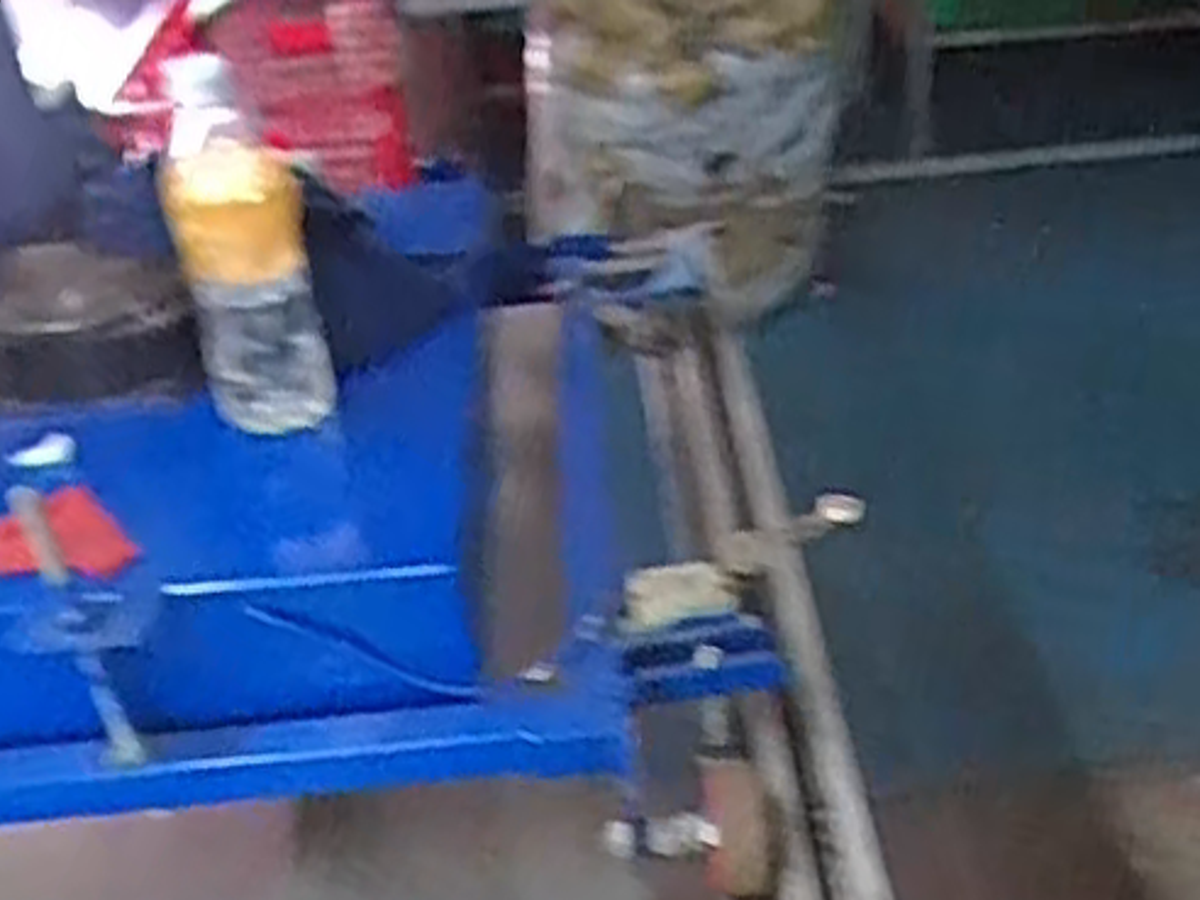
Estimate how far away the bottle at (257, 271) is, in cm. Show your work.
Edges: (217, 142), (290, 433)
Real size ~ 16.8 cm
Apparent size = sqrt((290 - 217)**2 + (433 - 142)**2) = 300 px
Focal length ~ 1460 px
Depth = focal length * real size / apparent size = 1460 * 16.8 / 300 = 81.8 cm
